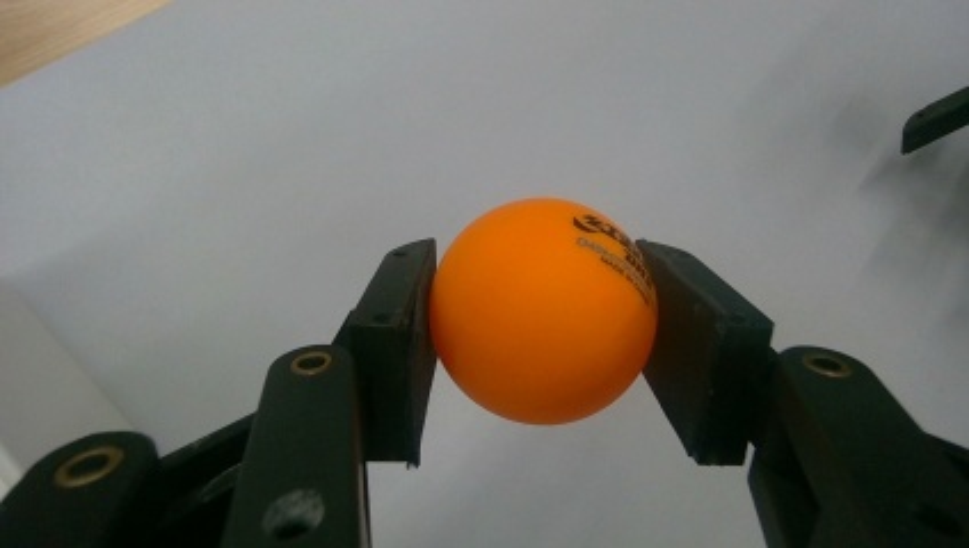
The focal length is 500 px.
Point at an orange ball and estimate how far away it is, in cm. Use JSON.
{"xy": [542, 293], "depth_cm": 7.9}
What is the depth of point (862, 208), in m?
0.281
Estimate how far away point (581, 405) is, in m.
0.084
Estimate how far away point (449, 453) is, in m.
0.202
